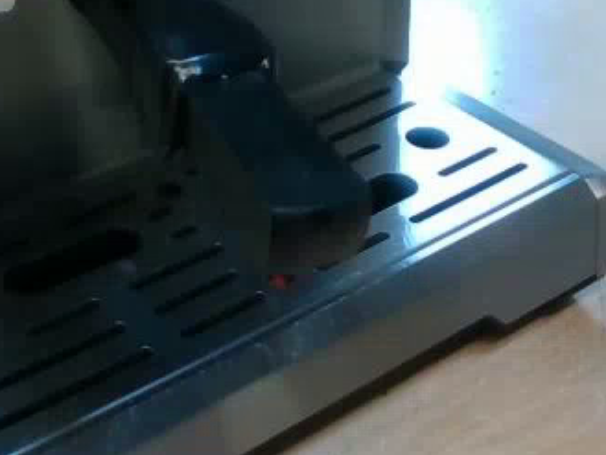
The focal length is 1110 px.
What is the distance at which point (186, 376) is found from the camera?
0.35m

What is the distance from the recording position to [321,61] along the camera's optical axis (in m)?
0.51

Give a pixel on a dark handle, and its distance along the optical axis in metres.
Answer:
[233,124], 0.213 metres

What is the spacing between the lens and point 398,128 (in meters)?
0.48

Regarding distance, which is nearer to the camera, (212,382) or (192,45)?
(192,45)

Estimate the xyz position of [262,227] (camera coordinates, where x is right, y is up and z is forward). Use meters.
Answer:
(-0.007, 0.000, 0.196)

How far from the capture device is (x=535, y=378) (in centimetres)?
44.7

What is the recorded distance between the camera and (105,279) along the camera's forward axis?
15.20 inches

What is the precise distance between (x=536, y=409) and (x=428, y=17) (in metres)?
0.34

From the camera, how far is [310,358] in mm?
375

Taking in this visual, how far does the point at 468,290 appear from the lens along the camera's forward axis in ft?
1.39

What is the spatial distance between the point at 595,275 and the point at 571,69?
218 millimetres

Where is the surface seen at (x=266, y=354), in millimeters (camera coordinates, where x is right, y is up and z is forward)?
(-12, -42, 367)

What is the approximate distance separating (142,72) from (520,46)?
19.02 inches

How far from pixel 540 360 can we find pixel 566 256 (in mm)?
42

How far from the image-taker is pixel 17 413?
331 mm

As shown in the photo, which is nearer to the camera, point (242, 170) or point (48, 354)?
point (242, 170)

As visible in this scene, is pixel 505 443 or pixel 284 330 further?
pixel 505 443
